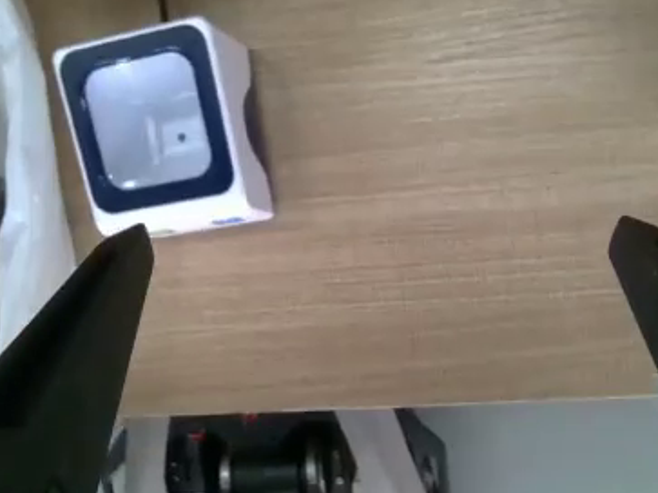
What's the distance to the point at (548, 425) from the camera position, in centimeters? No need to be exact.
113
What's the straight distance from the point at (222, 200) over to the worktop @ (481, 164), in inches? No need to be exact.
6
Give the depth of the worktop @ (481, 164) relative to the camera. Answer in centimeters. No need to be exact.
35
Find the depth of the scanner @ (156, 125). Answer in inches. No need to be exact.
12
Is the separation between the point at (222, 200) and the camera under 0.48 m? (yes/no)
yes
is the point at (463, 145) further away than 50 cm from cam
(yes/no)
no
